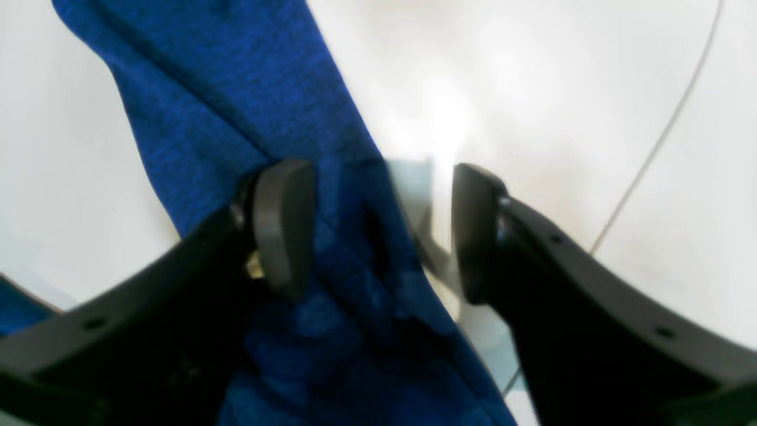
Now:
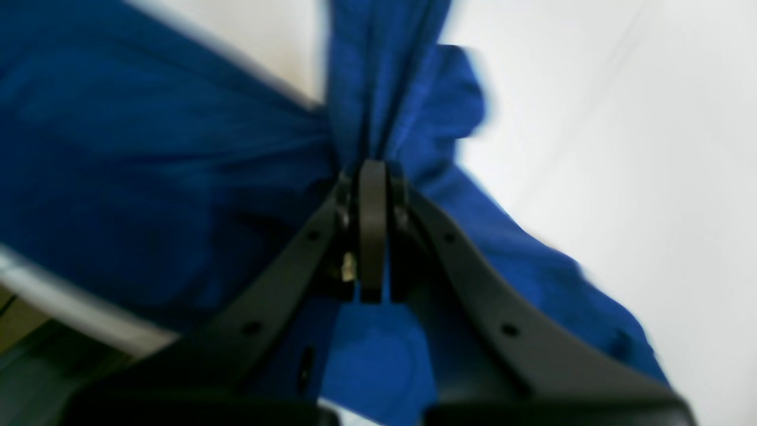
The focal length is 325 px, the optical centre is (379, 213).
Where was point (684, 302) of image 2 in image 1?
out of view
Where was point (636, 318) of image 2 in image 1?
out of view
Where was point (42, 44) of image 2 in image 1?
out of view
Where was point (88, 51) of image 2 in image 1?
out of view
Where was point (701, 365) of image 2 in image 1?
out of view
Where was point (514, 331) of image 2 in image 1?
on the gripper
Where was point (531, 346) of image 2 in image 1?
on the gripper
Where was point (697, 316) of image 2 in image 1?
out of view
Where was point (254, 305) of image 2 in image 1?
on the gripper
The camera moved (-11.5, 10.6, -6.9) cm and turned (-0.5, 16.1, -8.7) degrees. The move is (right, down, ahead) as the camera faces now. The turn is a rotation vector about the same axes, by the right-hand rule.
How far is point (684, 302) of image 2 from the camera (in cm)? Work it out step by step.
Match in image 1: out of view, so can't triangulate
Depth by eye ≈ 24.4 cm
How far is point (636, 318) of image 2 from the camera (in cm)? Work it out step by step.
Match in image 1: out of view, so can't triangulate
Depth by eye ≈ 23.5 cm
